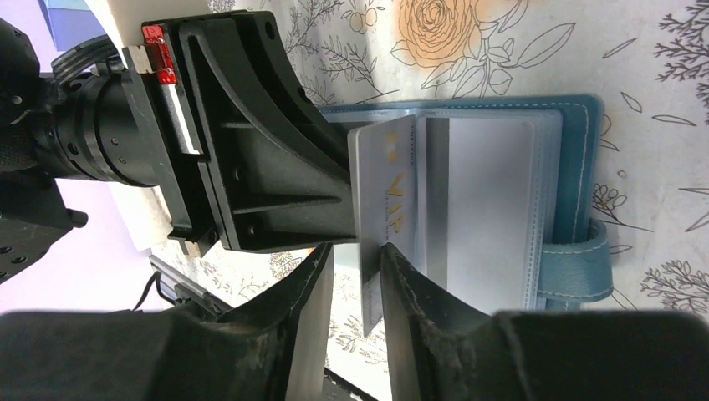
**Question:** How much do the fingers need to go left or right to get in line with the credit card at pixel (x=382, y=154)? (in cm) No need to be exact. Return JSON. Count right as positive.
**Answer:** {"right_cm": 1}

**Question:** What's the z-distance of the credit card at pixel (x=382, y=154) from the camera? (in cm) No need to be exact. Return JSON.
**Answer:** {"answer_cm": 14}

